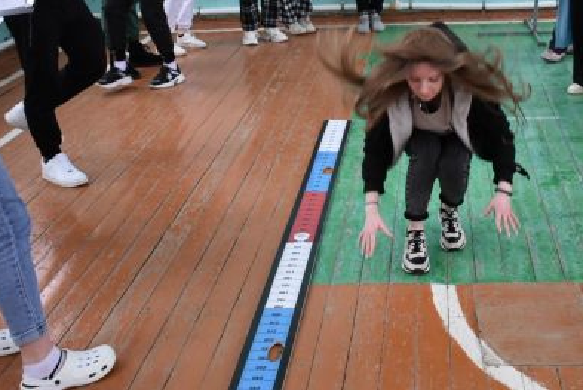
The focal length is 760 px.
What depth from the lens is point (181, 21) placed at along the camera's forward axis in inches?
243

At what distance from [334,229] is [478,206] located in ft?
2.22

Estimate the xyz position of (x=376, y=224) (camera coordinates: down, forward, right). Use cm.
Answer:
(9, 244, 27)

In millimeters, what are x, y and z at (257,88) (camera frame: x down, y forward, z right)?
(-734, 5233, -230)

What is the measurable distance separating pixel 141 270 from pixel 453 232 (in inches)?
49.2

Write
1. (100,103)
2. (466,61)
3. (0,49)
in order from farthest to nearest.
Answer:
(0,49)
(100,103)
(466,61)

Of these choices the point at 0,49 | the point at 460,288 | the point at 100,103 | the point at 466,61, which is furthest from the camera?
the point at 0,49

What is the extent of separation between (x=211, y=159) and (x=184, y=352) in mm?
1666

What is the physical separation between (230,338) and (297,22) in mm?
4401

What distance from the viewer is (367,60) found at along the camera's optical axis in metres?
5.65

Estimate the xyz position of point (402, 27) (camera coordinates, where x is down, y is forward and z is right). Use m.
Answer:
(-1.52, 6.74, 1.00)

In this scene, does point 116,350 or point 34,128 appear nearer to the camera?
point 116,350

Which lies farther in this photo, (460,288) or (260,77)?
(260,77)

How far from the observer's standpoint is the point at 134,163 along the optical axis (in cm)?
415

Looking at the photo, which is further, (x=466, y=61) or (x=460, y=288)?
(x=460, y=288)

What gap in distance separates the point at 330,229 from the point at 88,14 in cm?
155

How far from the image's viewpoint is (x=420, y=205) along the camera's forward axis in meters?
2.88

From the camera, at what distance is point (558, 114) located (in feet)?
14.4

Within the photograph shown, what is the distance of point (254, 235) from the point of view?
3.33 metres

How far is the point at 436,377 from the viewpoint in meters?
2.38

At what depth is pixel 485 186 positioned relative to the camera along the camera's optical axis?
3.60 meters

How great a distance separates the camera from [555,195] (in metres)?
3.44

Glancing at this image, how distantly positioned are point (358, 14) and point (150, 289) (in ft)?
15.8
